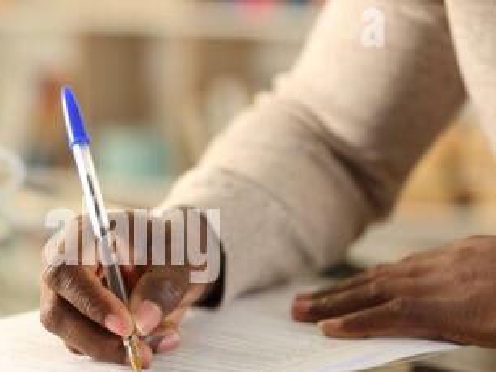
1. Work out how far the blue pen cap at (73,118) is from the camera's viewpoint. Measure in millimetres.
1008
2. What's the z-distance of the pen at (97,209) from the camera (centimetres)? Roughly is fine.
100
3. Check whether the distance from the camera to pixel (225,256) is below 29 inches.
no
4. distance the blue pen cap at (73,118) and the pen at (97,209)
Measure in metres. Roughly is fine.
0.05
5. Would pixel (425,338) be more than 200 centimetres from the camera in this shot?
no
